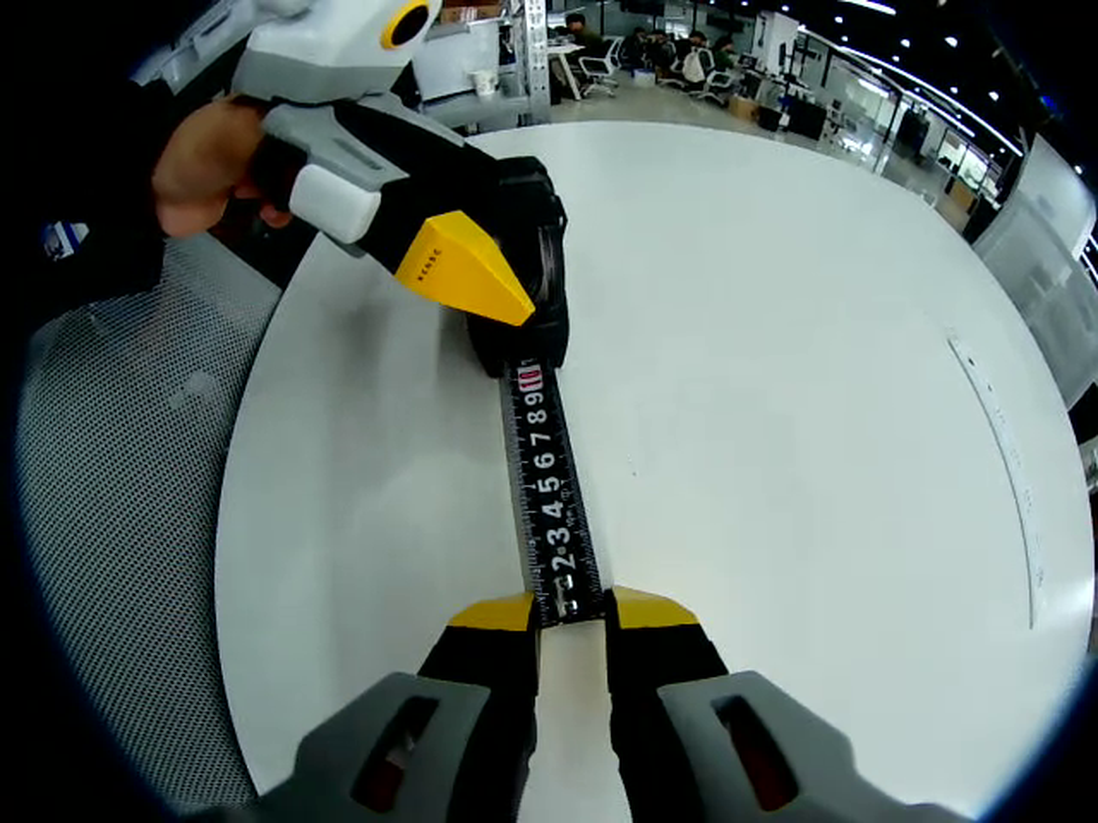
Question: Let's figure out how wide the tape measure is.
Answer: around 2 centimetres

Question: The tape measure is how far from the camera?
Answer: around 12 centimetres

